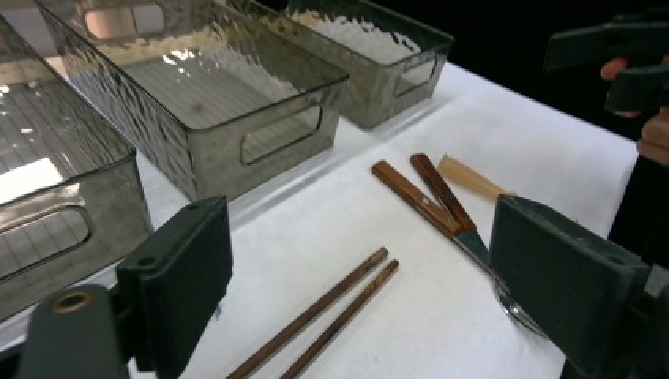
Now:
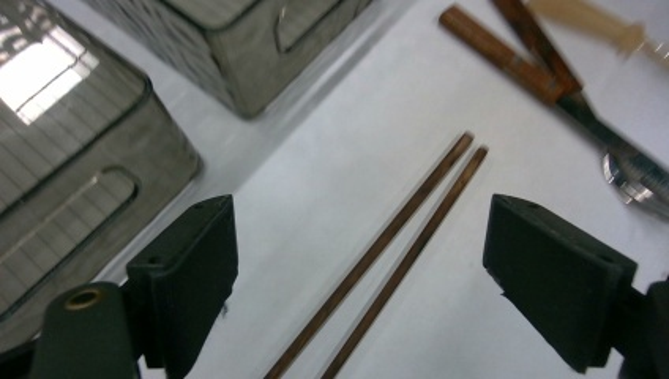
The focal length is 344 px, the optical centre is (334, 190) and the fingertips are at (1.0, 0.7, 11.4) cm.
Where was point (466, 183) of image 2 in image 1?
[378, 286]
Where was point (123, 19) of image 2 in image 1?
[131, 128]
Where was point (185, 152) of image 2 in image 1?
[142, 221]
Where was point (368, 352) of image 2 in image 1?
out of view
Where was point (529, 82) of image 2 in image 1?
[434, 219]
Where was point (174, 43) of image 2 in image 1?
[163, 144]
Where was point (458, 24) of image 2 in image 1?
[384, 172]
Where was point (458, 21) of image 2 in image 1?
[386, 170]
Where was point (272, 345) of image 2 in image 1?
out of view
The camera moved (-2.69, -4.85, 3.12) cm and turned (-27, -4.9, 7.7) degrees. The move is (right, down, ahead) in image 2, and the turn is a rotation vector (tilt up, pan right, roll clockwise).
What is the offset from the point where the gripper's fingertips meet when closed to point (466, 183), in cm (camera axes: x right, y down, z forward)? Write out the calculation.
In image 1: (378, 286)
Lens distortion: small
Corrected for the turn = (378, 286) rotated by (27, 4.9, -7.7) degrees = (409, 112)
Disparity in y = 112 - 183 = -71 px
Pixels from centre = 112 - 190 = -78 px
Depth = (focal length * move down - pixels from centre * move ahead) / disparity = (344 * (-4.85) - (-78) * 3.12) / (-71) = (-1668.4 - (-243.36)) / (-71) = -1425.04 / (-71) = 20.1 cm
Right of the camera = (x - centre x) * depth / focal length = (466 - 334) * 20.1 / 344 = 7.7 cm
Down from the camera = (y - centre y) * depth / focal length = (183 - 190) * 20.1 / 344 = -0.4 cm
Offset = (right, down, depth) - fingertips = (7.7, -0.4, 20.1) - (1.0, 0.7, 11.4) = (6.7, -1.1, 8.7) cm
Between the fingers? no
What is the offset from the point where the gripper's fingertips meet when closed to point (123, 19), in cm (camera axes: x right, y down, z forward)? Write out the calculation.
In image 1: (131, 128)
Lens distortion: small
Corrected for the turn = (131, 128) rotated by (27, 4.9, -7.7) degrees = (114, -27)
Disparity in y = -27 - 19 = -46 px
Pixels from centre = -27 - 190 = -217 px
Depth = (focal length * move down - pixels from centre * move ahead) / disparity = (344 * (-4.85) - (-217) * 3.12) / (-46) = (-1668.4 - (-677.04)) / (-46) = -991.36 / (-46) = 21.6 cm
Right of the camera ~ -13.4 cm
Down from the camera ~ -10.8 cm
Offset = (right, down, depth) - fingertips = (-13.4, -10.8, 21.6) - (1.0, 0.7, 11.4) = (-14.4, -11.5, 10.2) cm
Between the fingers? no
